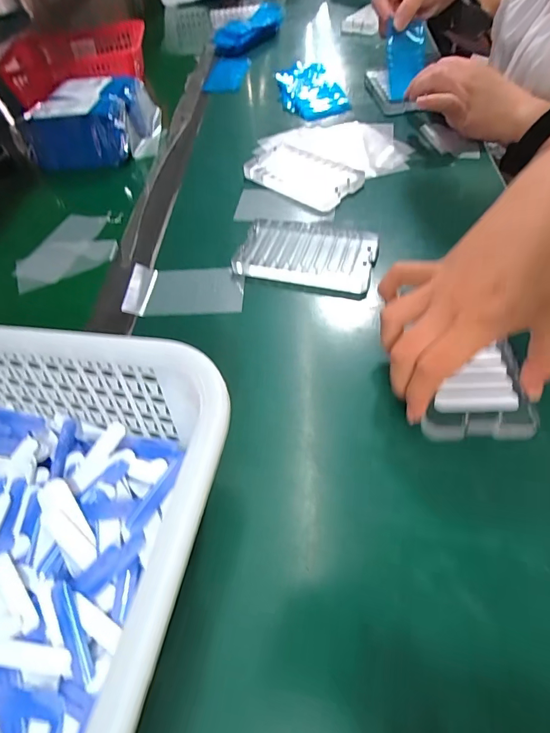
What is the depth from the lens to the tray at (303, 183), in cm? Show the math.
Edge pixels: (251, 157), (353, 194)
Physical size across the view ~ 12.0 cm
Apparent size = sqrt((353 - 251)**2 + (194 - 157)**2) = 109 px
Focal length ~ 410 px
Depth = focal length * physical size / apparent size = 410 * 12.0 / 109 = 45.1 cm
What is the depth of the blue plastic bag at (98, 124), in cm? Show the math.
Edge pixels: (18, 128), (161, 119)
Physical size across the view ~ 18.7 cm
Apparent size = sqrt((161 - 18)**2 + (128 - 119)**2) = 143 px
Depth = focal length * physical size / apparent size = 410 * 18.7 / 143 = 53.6 cm
